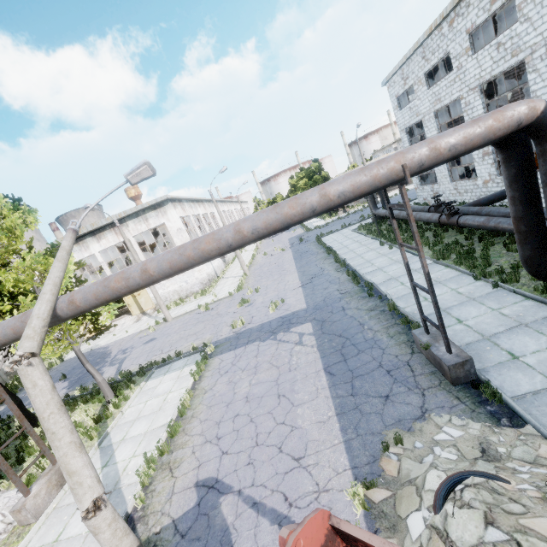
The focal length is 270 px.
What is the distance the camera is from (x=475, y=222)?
1249cm

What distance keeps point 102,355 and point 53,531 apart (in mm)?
15907

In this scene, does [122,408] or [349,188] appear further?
[122,408]

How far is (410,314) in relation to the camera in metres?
9.50

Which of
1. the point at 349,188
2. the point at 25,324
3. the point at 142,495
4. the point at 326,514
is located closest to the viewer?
the point at 326,514

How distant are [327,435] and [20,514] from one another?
8.86 meters

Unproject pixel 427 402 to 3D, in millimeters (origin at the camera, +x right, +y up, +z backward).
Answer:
(3530, -2943, -6258)

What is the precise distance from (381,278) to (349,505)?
10.4m

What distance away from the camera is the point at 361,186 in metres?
5.36

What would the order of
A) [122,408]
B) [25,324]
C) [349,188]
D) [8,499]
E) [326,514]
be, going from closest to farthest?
[326,514]
[349,188]
[25,324]
[8,499]
[122,408]

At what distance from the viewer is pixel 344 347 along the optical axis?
954 centimetres

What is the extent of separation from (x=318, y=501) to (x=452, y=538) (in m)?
2.51

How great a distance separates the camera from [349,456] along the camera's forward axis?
5797 mm

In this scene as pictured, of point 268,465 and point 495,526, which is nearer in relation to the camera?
point 495,526

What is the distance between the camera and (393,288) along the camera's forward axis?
12203mm

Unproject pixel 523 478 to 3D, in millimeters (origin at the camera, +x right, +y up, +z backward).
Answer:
(3549, -2906, -3883)

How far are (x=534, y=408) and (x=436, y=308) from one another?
2.41 metres

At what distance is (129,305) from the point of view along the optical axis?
29.5 m

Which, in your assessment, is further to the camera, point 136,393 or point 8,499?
point 136,393

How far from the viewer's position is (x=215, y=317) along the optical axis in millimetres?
18766

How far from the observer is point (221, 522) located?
5.58 m

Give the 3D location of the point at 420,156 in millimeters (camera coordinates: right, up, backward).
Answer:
(2791, 2221, -5207)

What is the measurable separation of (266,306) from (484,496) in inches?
533
